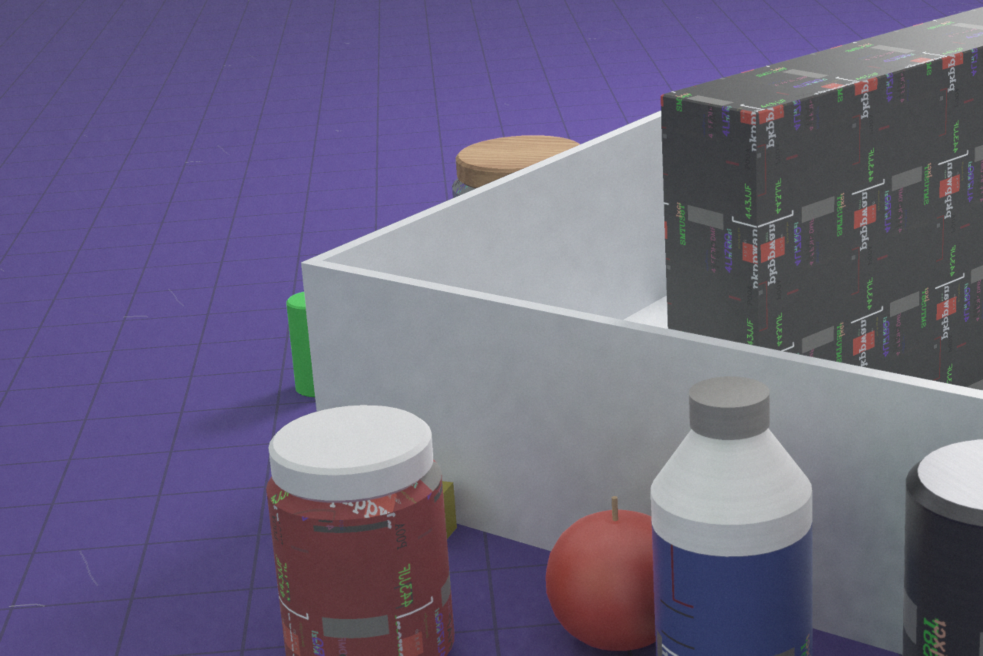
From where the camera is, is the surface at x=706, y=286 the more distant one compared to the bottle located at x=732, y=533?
Yes
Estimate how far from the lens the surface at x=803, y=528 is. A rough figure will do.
Around 682 mm
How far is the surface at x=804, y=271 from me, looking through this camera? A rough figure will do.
Around 809 mm
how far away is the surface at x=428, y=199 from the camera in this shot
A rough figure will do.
Around 1407 mm
